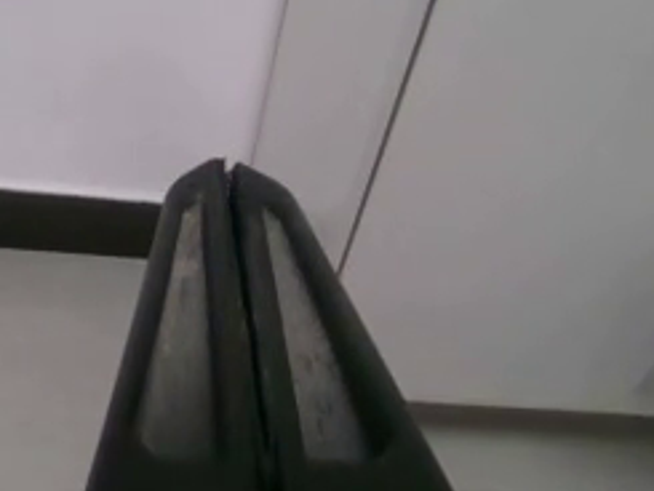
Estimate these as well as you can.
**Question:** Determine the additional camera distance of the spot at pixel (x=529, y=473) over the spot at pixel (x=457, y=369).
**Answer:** 6.8 inches

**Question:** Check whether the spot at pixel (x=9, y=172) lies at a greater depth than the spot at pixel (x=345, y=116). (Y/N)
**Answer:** Y

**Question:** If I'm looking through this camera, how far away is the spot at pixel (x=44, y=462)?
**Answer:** 28.6 inches

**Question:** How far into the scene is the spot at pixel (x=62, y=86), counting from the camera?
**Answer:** 30.3 inches

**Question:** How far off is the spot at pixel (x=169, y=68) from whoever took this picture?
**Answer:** 30.7 inches

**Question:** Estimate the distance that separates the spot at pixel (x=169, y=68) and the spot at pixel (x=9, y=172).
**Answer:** 7.7 inches

